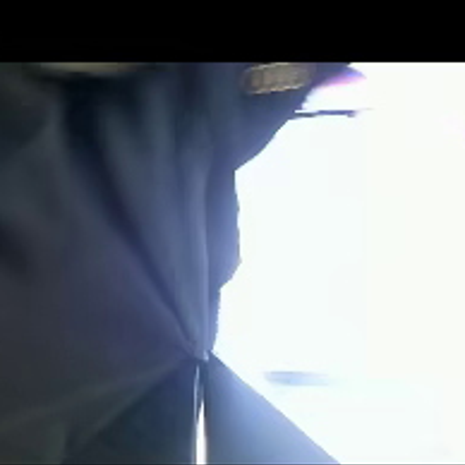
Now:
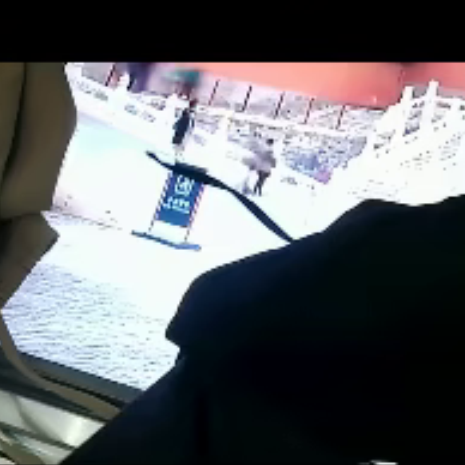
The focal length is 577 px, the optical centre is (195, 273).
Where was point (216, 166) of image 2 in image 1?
[239, 361]
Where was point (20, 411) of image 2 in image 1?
out of view
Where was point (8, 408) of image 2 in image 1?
out of view
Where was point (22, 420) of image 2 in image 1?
out of view
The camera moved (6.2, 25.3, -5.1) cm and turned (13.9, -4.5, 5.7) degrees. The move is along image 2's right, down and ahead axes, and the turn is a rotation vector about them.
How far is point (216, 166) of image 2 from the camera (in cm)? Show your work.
Same point in image 1: (239, 361)
Lens distortion: small
Corrected for the turn = (239, 361) rotated by (-13.9, 4.5, -5.7) degrees = (306, 507)
Disparity in y = 507 - 166 = 341 px
Pixels from centre = 507 - 273 = 234 px
Depth = (focal length * move down - pixels from centre * move ahead) / disparity = (577 * 25.3 - 234 * (-5.1)) / 341 = (14598.1 - (-1193.4)) / 341 = 15791.5 / 341 = 46.3 cm
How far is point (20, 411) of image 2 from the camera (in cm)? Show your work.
Same point in image 1: out of view, so can't triangulate
Depth ~ 46.9 cm
